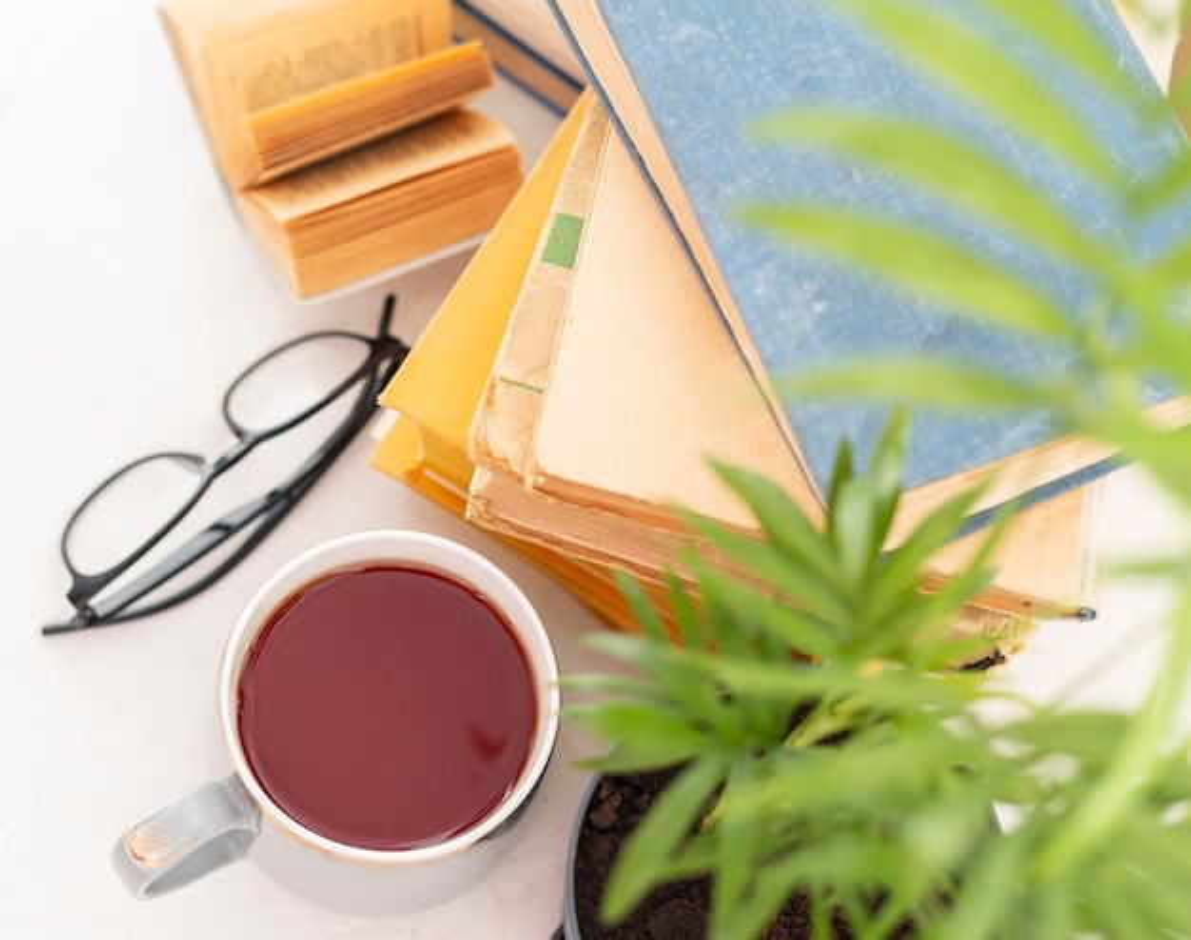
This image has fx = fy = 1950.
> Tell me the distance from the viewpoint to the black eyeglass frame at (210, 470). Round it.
55 cm.
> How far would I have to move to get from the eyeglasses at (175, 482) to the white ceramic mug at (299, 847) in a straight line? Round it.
12 cm.
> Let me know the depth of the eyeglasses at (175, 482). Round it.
55 cm.
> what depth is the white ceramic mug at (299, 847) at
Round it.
49 cm.
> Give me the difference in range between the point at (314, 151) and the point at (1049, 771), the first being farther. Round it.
19 cm.
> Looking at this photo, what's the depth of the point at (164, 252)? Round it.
58 cm.
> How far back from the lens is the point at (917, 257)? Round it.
30 cm.
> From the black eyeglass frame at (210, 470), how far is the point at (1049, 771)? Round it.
28 cm.
